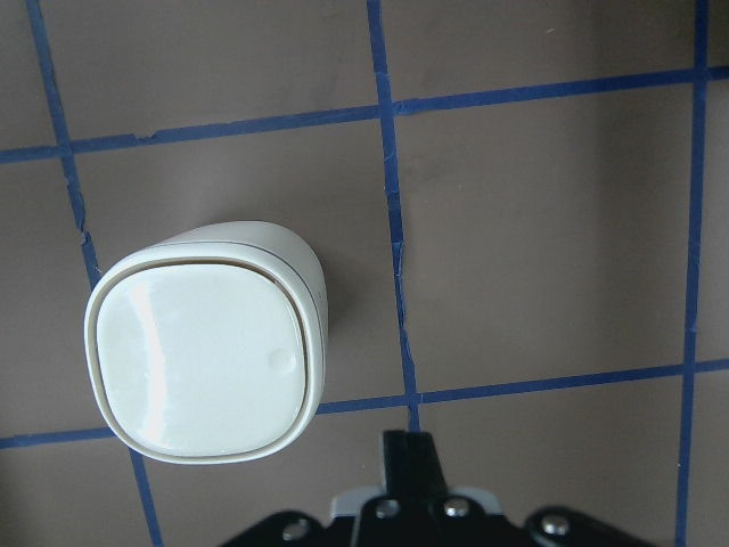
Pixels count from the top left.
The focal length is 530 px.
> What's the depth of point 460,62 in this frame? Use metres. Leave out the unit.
0.384
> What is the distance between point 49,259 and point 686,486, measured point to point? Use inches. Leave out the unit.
22.9
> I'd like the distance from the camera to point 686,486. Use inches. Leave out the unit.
18.8
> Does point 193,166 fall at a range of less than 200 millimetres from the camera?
No
